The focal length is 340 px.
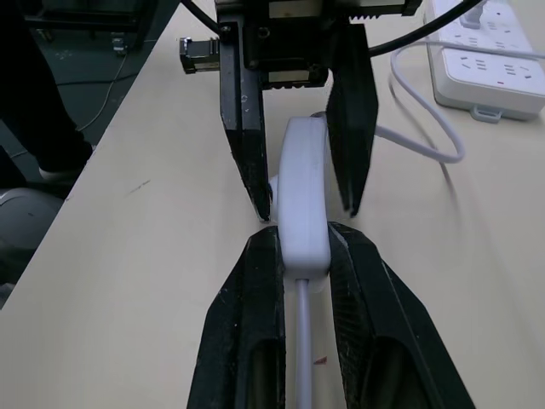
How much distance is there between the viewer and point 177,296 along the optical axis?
183 millimetres

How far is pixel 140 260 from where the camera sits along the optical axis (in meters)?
0.194

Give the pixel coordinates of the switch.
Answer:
(301, 205)

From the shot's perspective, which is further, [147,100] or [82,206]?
[147,100]

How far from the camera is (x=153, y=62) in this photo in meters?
0.311

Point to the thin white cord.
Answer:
(301, 342)

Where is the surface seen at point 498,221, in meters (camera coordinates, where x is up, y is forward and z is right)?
(-0.012, 0.228, 0.158)

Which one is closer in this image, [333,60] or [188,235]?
[333,60]

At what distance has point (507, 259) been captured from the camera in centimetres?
21.2

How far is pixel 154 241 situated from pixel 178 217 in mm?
21

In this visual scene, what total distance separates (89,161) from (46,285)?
0.303ft

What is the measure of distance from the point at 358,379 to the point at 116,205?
0.193 m

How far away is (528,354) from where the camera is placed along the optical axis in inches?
7.11

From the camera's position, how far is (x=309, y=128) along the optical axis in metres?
0.106

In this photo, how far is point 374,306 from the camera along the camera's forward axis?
6.3cm

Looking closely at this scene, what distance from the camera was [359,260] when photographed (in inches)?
2.85

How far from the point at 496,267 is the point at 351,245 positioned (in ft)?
0.601

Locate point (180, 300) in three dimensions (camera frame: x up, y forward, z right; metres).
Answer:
(-0.052, 0.181, -0.048)

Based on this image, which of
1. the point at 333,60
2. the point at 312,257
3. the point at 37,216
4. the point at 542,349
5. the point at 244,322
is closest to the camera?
the point at 244,322
